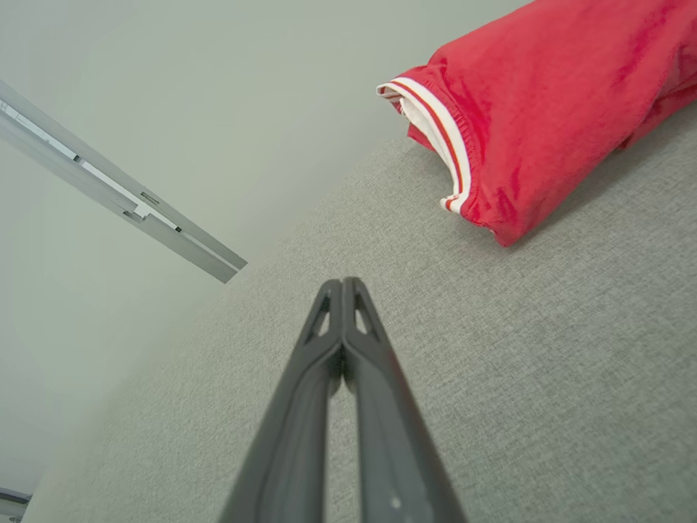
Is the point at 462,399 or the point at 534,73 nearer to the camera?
the point at 462,399

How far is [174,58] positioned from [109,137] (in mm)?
185

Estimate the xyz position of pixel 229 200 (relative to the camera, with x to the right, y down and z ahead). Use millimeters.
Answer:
(-242, -123, 714)

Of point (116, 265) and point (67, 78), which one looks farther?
point (116, 265)

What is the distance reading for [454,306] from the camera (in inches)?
8.07

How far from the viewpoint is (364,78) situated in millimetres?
641

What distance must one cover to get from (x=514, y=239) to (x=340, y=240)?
0.164 meters

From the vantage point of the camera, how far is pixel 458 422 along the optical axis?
0.168 meters

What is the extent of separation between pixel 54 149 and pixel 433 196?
2.253 feet

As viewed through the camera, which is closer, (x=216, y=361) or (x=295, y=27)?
(x=216, y=361)

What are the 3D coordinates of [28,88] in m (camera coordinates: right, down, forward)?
(-0.528, -0.287, 0.540)

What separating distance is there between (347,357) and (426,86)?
9.26 inches

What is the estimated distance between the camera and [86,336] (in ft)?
2.631

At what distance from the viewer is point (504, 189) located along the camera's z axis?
7.48 inches

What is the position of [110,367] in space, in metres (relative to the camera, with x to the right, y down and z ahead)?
(-0.600, 0.268, 0.861)

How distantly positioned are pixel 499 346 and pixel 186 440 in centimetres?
26.6

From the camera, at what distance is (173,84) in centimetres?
58.4

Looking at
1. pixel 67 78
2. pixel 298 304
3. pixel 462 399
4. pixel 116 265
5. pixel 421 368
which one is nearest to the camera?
pixel 462 399

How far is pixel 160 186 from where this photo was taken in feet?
2.196

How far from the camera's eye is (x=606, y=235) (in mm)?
174

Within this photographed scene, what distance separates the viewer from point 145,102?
58.9 centimetres

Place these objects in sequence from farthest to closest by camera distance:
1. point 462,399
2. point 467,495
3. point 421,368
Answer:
point 421,368 > point 462,399 > point 467,495

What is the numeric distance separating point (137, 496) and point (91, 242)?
58.0 cm
